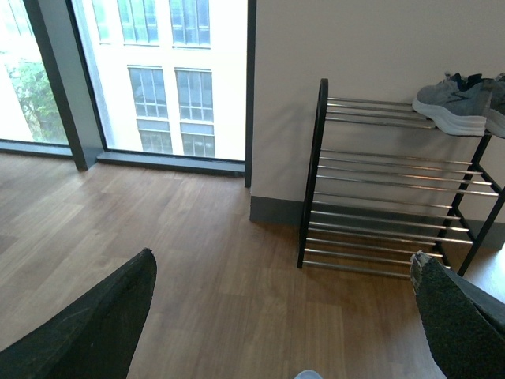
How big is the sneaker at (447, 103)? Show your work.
Actual size ~ 13.9 cm
Opposite edges: (413, 103), (488, 105)
Apparent size = sqrt((488 - 413)**2 + (105 - 103)**2) = 75 px
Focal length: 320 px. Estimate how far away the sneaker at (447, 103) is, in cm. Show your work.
Depth = focal length * actual size / apparent size = 320 * 13.9 / 75 = 59.3 cm
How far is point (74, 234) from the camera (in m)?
1.02
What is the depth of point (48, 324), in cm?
6.7
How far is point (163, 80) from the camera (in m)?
1.39
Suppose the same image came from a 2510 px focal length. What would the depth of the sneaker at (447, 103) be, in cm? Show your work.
Depth = focal length * actual size / apparent size = 2510 * 13.9 / 75 = 465.2 cm
